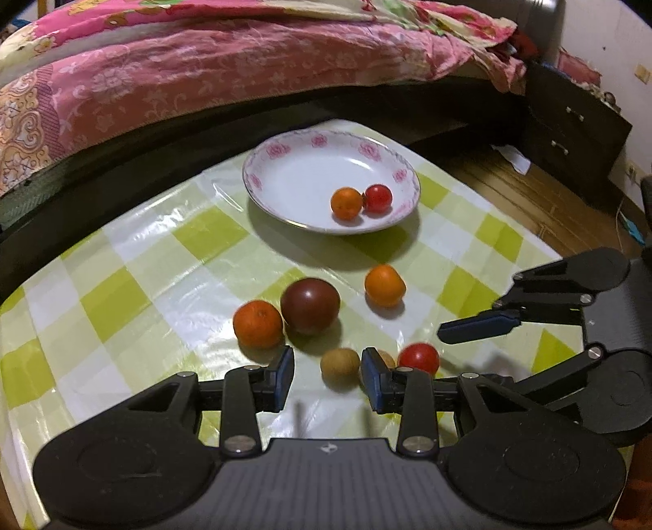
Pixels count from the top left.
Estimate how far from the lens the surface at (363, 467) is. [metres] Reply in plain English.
From the lens, the surface at (363, 467) is about 0.050 metres away.

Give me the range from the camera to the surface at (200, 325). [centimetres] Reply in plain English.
The surface at (200, 325) appears at a camera distance of 21.2 centimetres.

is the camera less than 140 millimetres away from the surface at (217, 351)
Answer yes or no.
no

